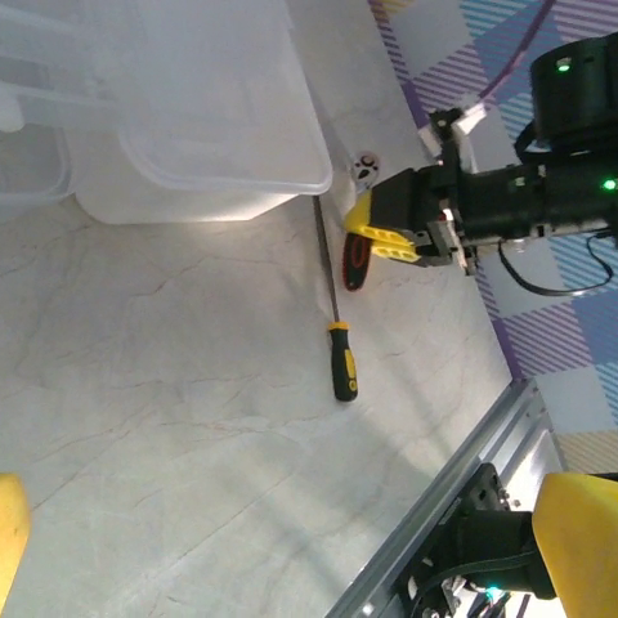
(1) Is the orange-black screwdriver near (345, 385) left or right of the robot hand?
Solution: right
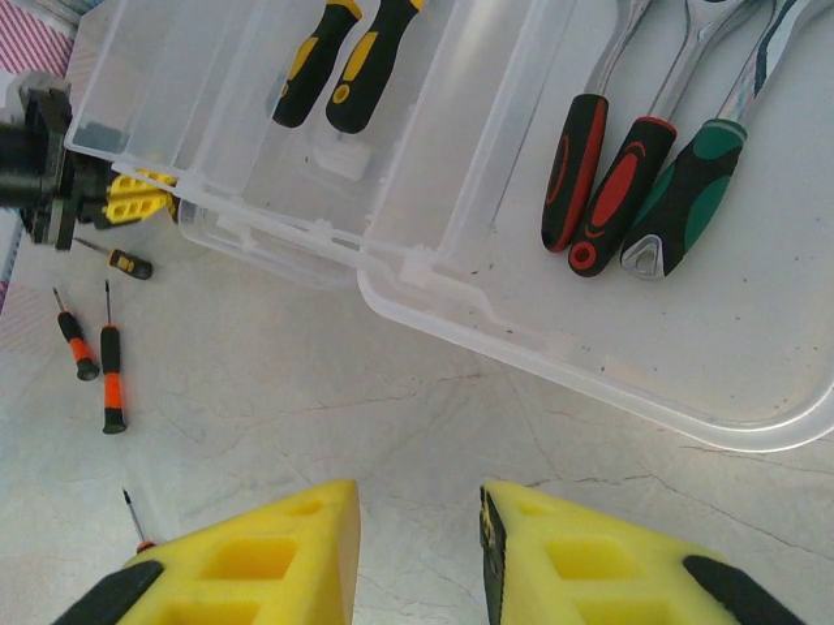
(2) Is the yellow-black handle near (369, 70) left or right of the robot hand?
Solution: left
